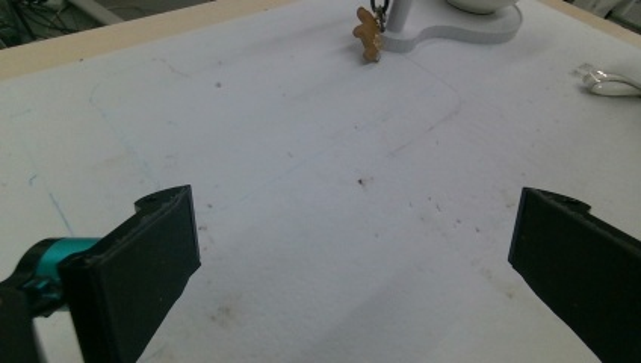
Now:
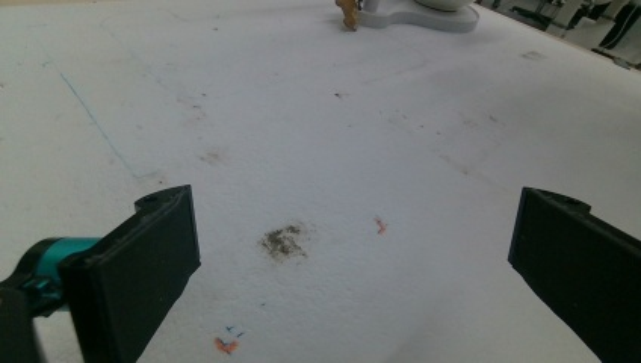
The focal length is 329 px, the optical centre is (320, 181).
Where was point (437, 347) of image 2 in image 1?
out of view
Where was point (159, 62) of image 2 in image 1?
[157, 155]
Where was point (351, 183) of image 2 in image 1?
[382, 333]
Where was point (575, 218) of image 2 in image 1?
on the gripper
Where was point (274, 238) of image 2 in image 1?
out of view
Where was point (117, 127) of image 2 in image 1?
hidden
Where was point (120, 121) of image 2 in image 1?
hidden
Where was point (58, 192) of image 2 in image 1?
out of view
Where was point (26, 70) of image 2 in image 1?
[12, 193]
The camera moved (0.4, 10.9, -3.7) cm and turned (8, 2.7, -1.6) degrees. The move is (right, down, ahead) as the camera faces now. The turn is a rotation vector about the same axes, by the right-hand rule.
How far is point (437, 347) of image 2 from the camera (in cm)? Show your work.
In image 1: out of view, so can't triangulate
Depth: about 14.4 cm
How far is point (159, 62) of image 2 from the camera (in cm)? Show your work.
In image 1: (157, 155)
Lens distortion: small
With the camera's turn undone = (157, 155) rotated by (-8, -2.7, 1.6) degrees = (138, 196)
Shift in y = 196 - 62 = 134 px
Pixels from centre = 196 - 181 = 15 px
Depth = (focal length * move down - pixels from centre * move ahead) / shift = (329 * 10.9 - 15 * (-3.7)) / 134 = (3586.1 - (-55.5)) / 134 = 3641.6 / 134 = 27.2 cm
